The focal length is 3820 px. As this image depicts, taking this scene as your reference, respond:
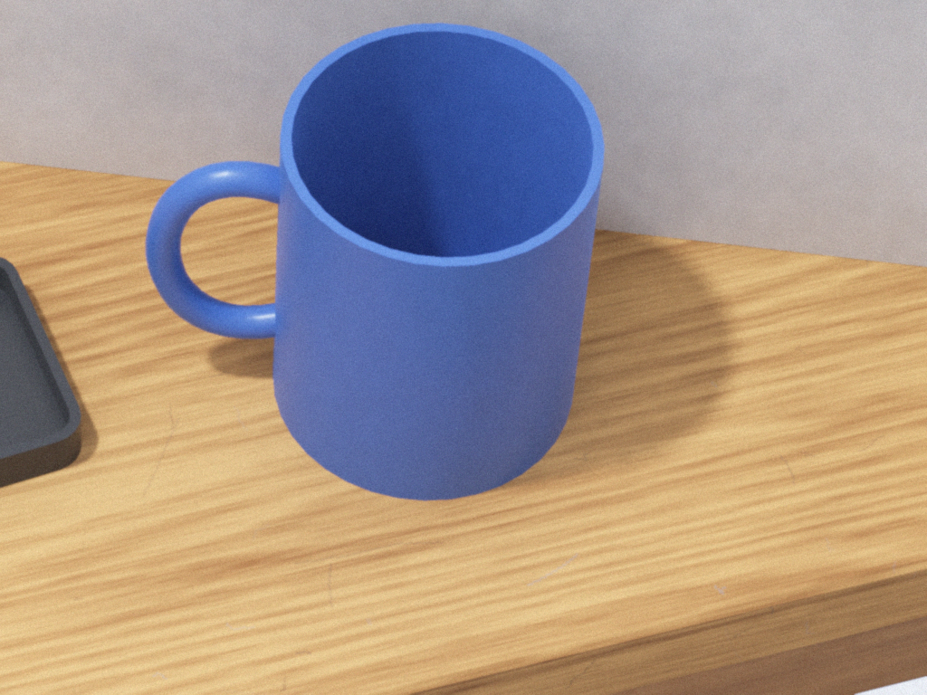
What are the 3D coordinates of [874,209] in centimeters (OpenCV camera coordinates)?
(12.2, -4.1, 113.7)

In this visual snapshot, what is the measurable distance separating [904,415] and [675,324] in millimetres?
73

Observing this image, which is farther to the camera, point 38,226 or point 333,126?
point 38,226

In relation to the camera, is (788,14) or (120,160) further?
(120,160)

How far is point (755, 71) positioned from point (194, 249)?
0.178 metres

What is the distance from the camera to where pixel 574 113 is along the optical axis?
1.054 metres

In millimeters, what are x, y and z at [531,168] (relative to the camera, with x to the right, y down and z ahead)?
(19, -51, 1090)

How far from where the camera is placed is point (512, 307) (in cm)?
103.0

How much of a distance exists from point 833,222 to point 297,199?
196mm

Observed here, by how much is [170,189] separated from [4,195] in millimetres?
117

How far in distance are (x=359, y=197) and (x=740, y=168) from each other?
11.4 centimetres

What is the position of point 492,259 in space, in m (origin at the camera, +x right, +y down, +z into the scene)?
(0.008, -0.023, 1.011)

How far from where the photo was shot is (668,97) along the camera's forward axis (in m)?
1.108

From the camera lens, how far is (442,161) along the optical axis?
1104mm

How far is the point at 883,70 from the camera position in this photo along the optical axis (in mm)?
1091

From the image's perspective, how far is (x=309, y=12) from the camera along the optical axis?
1.096 metres

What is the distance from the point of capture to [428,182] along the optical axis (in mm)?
1111

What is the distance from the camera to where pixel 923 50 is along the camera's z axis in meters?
1.083

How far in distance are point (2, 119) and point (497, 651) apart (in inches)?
9.01

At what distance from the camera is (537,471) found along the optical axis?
1099 millimetres
